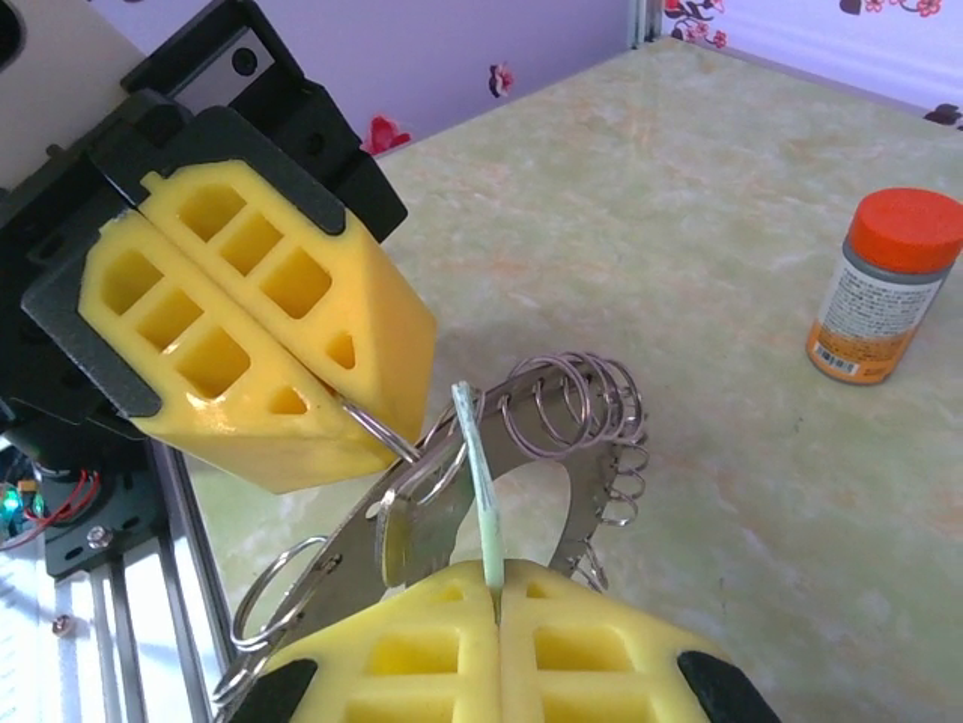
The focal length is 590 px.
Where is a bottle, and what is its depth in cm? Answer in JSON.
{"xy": [905, 241], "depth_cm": 28.8}
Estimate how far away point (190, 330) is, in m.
0.100
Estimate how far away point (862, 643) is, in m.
0.268
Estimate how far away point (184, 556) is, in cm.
35.1
